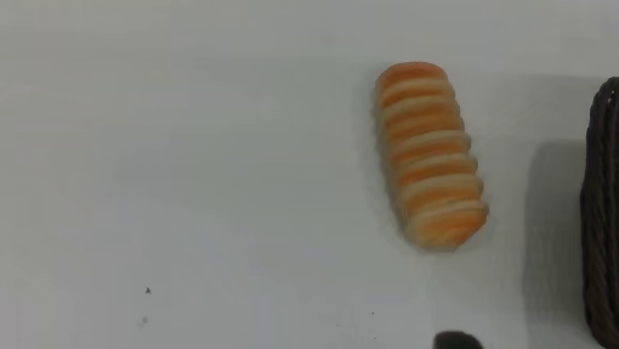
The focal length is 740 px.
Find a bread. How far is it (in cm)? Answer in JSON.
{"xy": [436, 185], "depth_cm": 51.0}
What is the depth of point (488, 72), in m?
0.607
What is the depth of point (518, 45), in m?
0.621
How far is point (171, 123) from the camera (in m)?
0.561
